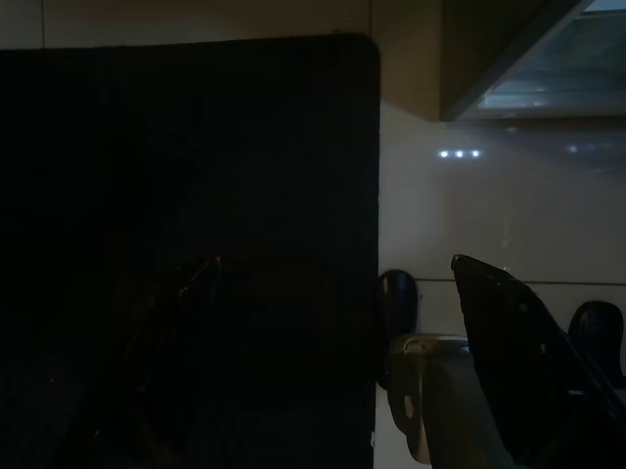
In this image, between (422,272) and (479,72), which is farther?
(422,272)

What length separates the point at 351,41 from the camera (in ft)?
2.114

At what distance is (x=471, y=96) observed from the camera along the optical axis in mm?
483

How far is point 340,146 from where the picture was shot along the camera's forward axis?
652mm

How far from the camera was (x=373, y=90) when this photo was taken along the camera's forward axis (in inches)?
25.34

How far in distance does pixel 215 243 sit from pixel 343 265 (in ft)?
0.738

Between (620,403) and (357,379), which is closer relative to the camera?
(620,403)

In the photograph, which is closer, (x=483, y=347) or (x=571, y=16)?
(x=483, y=347)

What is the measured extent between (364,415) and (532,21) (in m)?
0.601

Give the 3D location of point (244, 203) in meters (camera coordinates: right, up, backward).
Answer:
(-0.117, 0.054, -0.674)

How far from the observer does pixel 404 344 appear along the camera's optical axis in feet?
1.636

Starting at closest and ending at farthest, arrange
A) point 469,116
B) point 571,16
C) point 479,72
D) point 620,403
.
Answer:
point 620,403, point 571,16, point 479,72, point 469,116

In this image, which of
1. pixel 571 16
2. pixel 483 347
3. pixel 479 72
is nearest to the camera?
pixel 483 347

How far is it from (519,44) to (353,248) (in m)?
0.387

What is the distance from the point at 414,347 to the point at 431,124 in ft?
1.232

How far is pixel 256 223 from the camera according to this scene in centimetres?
67.2

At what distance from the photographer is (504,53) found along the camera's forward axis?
1.179 feet

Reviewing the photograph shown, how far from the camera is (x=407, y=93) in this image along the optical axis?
638 mm

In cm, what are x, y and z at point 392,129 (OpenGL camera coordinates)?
(13.2, 17.4, -64.3)

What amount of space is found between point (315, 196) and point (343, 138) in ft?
0.355

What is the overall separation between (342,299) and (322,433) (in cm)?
23.6

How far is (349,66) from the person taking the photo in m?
0.646

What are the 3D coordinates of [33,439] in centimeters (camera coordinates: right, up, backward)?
(-52.8, -38.7, -73.5)
